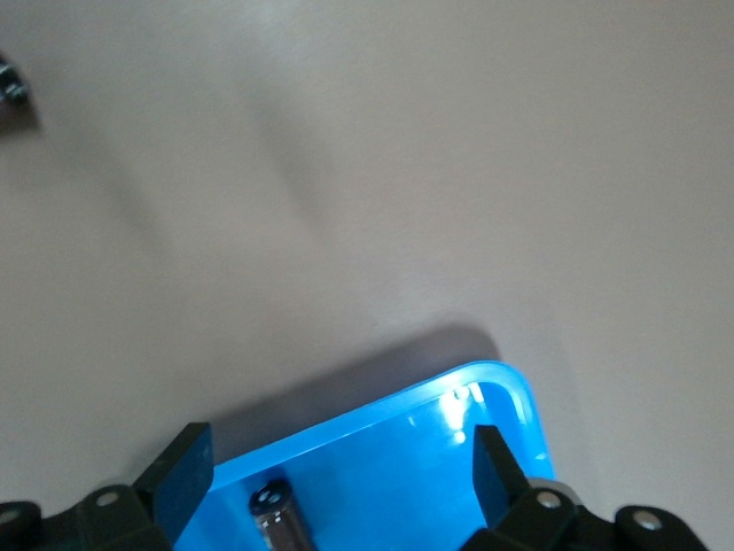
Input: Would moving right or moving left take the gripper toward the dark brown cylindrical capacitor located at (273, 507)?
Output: Left
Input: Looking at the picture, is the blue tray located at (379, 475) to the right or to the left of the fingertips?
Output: Right
